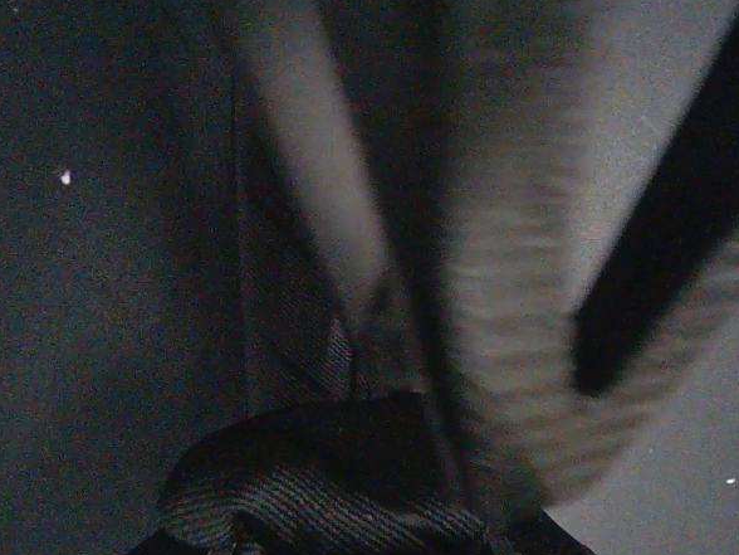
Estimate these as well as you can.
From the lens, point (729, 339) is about fourteen centimetres away.
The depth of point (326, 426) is seven centimetres.
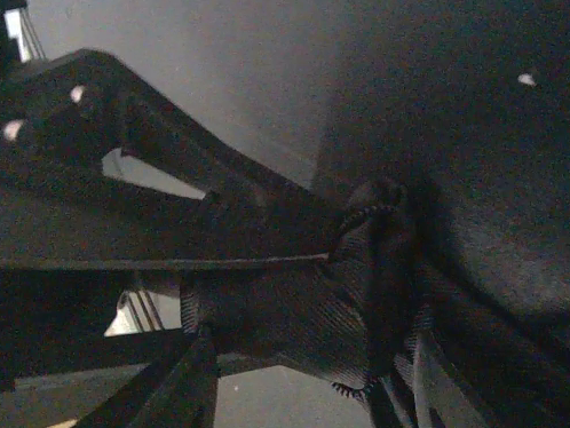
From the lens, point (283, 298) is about nine centimetres away.
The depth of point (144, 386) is seven centimetres.
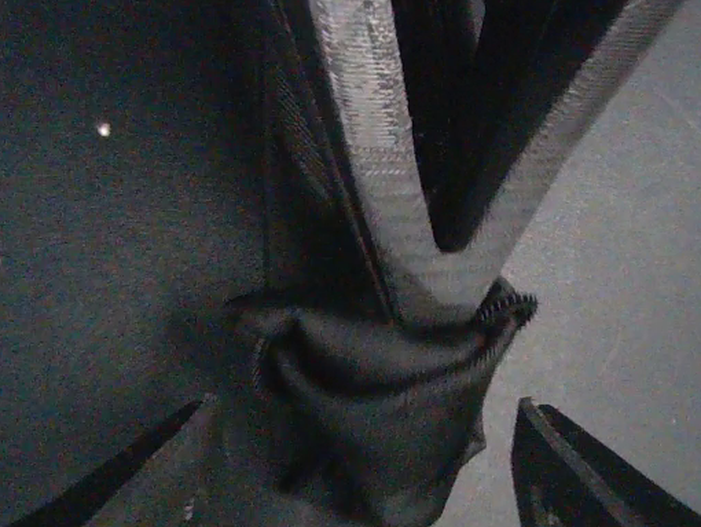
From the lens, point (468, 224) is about eight centimetres away.
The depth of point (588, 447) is seven centimetres.
